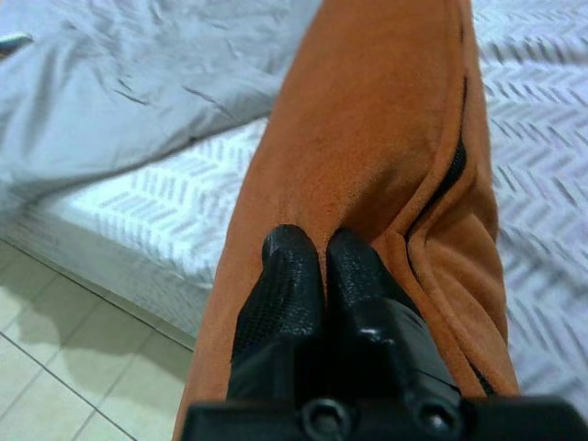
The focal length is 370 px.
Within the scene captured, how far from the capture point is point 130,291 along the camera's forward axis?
0.548 m

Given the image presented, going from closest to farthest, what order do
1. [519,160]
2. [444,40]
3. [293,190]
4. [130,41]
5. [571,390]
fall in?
[293,190]
[444,40]
[571,390]
[519,160]
[130,41]

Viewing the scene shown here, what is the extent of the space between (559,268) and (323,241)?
292 millimetres

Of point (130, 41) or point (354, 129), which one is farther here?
point (130, 41)

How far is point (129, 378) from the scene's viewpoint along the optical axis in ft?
2.575

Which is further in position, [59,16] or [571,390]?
[59,16]

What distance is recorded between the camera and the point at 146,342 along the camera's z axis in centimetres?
82.4

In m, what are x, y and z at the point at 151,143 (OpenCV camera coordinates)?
(-0.188, -0.098, 0.486)

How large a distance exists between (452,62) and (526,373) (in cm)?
24.3

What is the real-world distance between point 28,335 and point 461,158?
1.080 meters

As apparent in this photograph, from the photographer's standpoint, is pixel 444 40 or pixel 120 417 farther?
pixel 120 417

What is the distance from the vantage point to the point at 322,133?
0.419ft

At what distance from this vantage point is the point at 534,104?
0.408 m

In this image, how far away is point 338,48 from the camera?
0.169m

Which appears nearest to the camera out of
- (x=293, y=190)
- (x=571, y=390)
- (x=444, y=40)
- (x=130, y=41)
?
(x=293, y=190)

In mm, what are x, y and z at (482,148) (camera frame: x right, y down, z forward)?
(70, -26, 138)

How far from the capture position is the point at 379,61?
147 mm

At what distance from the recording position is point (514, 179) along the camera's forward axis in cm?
35.4

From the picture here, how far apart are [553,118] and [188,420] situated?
0.465m

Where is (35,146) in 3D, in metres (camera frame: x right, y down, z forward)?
(-0.353, -0.099, 0.504)

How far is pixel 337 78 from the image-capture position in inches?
5.93

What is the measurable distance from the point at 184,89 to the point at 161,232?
22.8 cm

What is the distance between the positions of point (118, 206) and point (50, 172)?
11.1 cm
